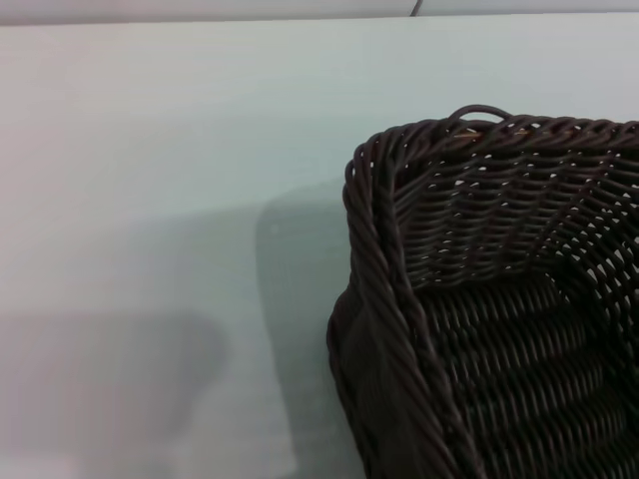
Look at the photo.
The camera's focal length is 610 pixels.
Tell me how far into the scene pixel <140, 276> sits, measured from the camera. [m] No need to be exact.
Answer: About 0.29 metres from the camera.
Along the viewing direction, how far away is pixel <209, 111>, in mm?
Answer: Pixel <209, 111> sits about 354 millimetres away.
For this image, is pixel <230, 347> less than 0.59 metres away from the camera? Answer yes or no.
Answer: Yes.
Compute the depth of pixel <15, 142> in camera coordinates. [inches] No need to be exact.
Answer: I'd estimate 12 inches.
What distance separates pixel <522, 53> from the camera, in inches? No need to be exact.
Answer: 18 inches from the camera.
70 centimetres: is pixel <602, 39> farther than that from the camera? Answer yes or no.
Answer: No.
